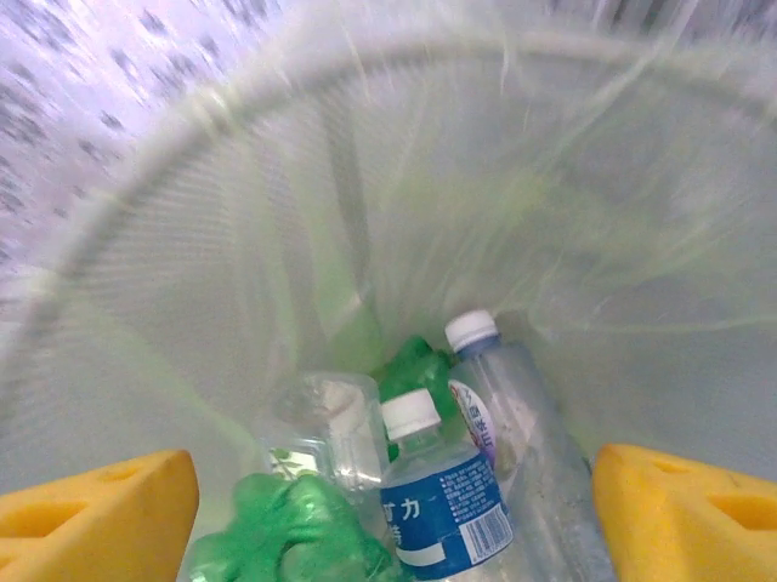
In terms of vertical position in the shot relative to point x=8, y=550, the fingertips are further up.
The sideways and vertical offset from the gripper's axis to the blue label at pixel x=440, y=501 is 2.4 cm right and 11.9 cm down.
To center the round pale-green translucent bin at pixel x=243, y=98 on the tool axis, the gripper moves 4.5 cm left and 6.4 cm up.
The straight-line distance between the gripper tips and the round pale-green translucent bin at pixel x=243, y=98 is 11.5 cm.
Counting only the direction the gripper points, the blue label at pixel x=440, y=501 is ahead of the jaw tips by 9.5 cm.
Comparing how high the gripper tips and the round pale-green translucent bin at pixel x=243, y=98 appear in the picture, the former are lower.
